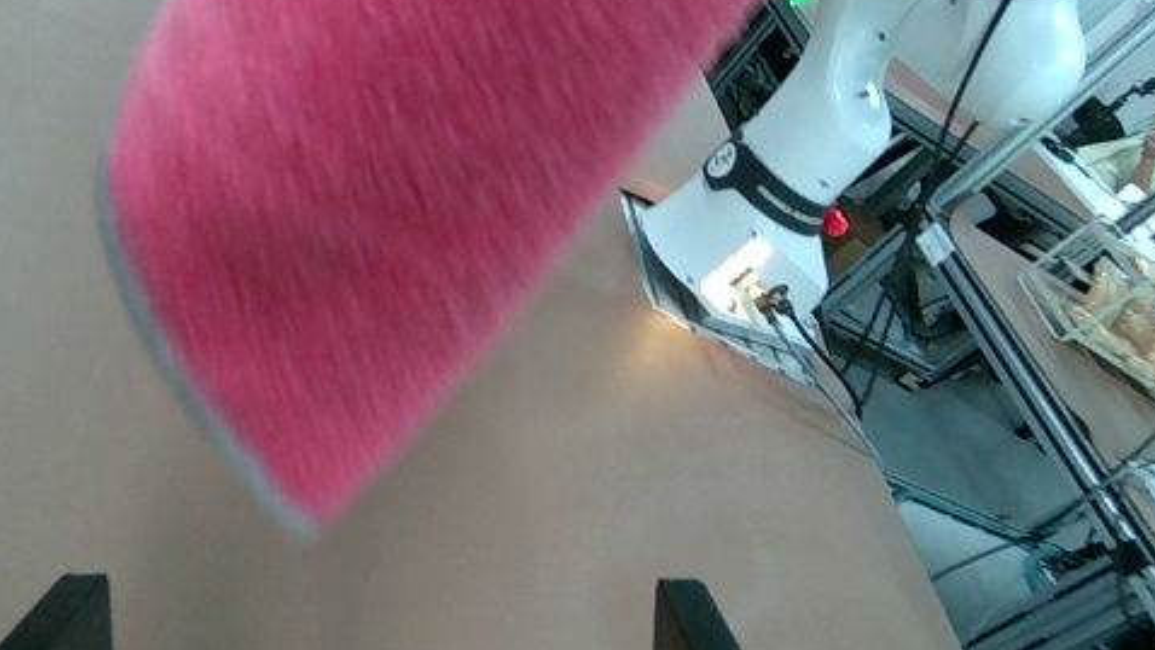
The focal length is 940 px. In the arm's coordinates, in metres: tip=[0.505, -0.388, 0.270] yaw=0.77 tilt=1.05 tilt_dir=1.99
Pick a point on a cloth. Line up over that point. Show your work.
Cloth: at (486, 44)
Spot straight below the gripper: below the picture
Gap right in the picture ≈ -0.025 m
Gap up in the picture ≈ 0.053 m
Picture right, in the arm's axes = (cos(yaw), sin(yaw)) = (cos(0.77), sin(0.77)) = (0.718, 0.696)
Picture up, in the arm's axes = (-sin(yaw), cos(yaw)) = (-0.696, 0.718)
Move = gap right × picture right + gap up × picture up = -0.025 × (0.718, 0.696) + 0.053 × (-0.696, 0.718) = (-0.055, 0.021) m
New position = tip + move = (0.505, -0.388) + (-0.055, 0.021) = (0.450, -0.367) m
Distance to move = √((-0.055)² + 0.021²) = 0.059 m
Lined up already (within 0.02 m)? 0.059 ≥ 0.02, so no
